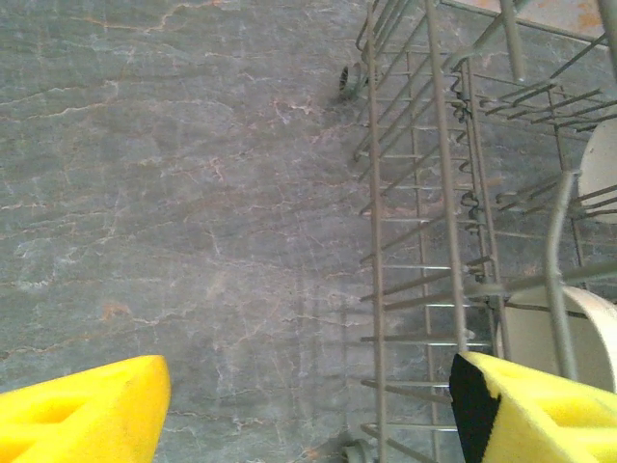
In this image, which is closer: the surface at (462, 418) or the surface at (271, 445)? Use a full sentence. Weighing the surface at (462, 418) against the surface at (271, 445) for camera distance, the nearer is the surface at (462, 418).
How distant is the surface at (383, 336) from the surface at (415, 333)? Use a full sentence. The distance from the surface at (415, 333) to the surface at (383, 336) is 0.031m.
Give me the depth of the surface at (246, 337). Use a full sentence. From where the picture was taken, the surface at (246, 337) is about 0.295m away.
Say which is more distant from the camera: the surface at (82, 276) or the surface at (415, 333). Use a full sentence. Comparing the surface at (415, 333) and the surface at (82, 276), the more distant object is the surface at (415, 333).
